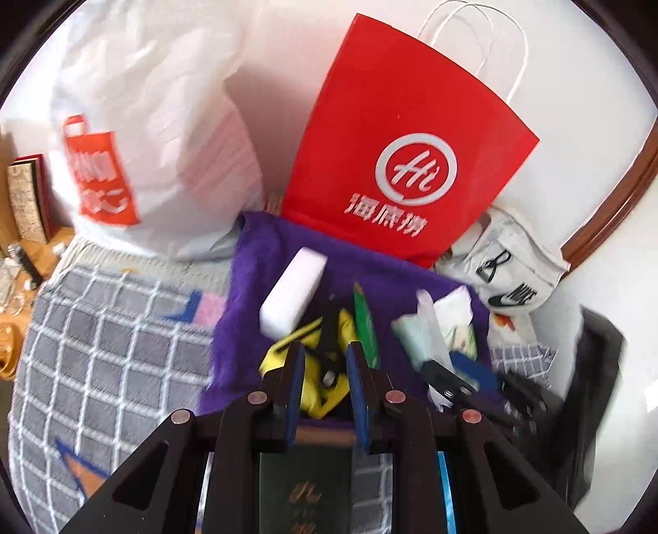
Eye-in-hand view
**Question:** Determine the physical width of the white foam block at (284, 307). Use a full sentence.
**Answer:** The real-world width of the white foam block at (284, 307) is close to 3.3 cm.

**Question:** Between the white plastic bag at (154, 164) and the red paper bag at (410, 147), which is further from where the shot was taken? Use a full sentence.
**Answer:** Out of the red paper bag at (410, 147) and the white plastic bag at (154, 164), the one further from the camera is the red paper bag.

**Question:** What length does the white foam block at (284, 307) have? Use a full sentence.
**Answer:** The longest measurement of the white foam block at (284, 307) is around 9.4 cm.

